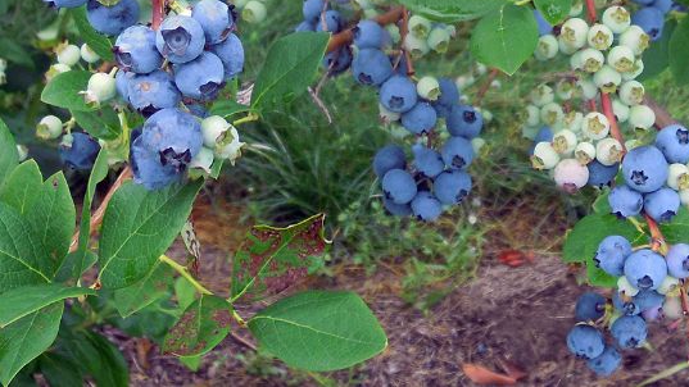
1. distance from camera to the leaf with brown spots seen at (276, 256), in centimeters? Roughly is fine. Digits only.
56
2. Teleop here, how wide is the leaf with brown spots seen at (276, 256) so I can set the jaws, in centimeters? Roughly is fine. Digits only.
2
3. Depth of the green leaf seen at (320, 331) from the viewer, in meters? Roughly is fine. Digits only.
0.52
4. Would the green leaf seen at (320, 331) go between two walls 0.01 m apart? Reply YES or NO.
NO
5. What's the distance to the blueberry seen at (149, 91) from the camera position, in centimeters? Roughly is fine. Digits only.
45
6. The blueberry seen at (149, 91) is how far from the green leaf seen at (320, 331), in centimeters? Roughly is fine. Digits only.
11
